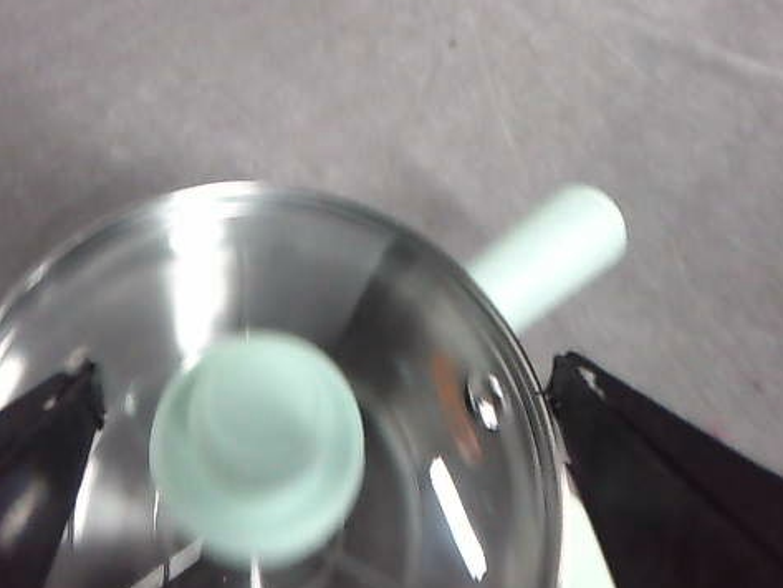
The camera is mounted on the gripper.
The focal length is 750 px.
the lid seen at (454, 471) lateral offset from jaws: Right by 1.3 inches
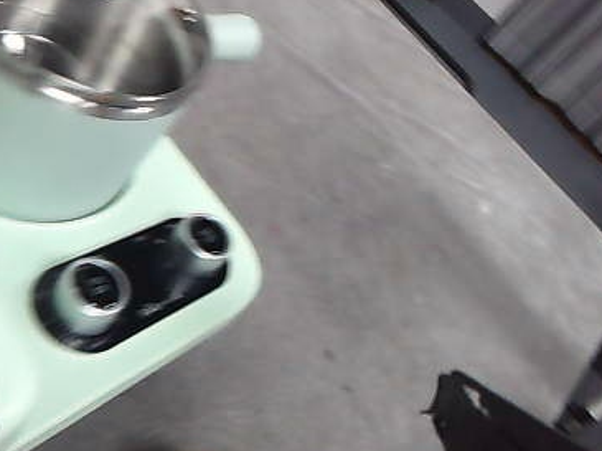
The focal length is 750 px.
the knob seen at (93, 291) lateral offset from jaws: Left by 2.3 inches
